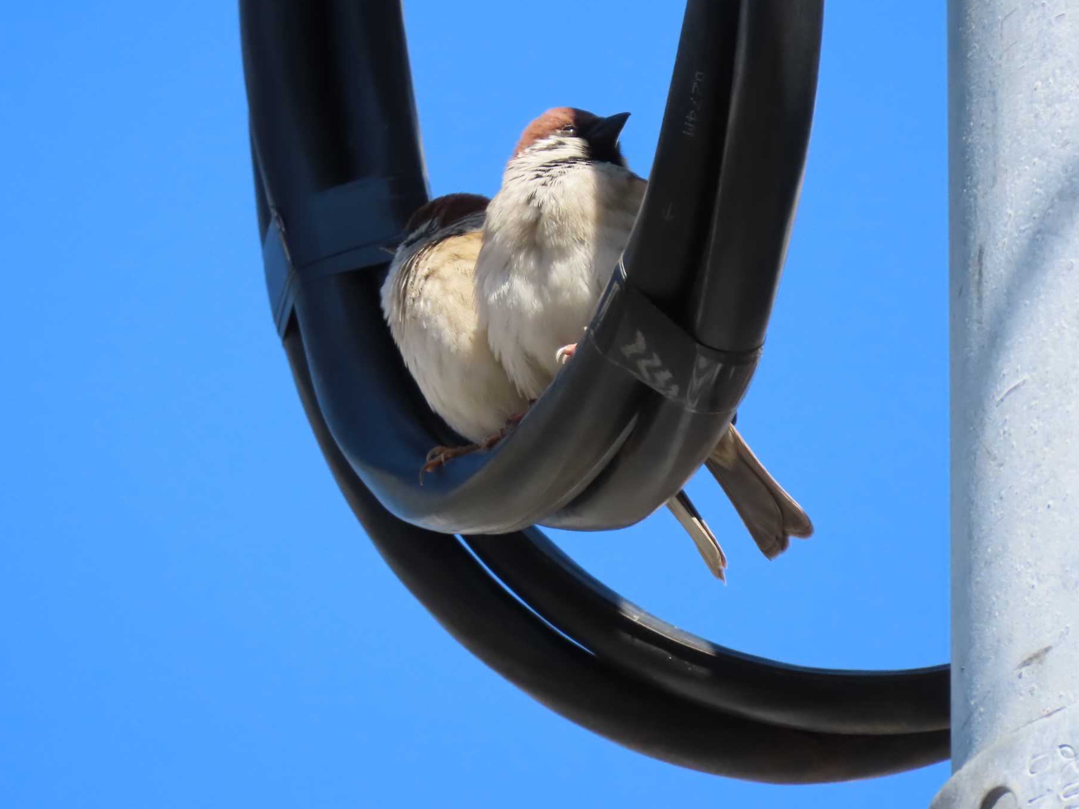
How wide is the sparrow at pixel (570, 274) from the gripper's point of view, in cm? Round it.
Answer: Best guess: 6 centimeters.
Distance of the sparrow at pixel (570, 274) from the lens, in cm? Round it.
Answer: The camera is 66 centimeters from the sparrow at pixel (570, 274).
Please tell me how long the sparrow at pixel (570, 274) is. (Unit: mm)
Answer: Around 130 millimeters, longest side.
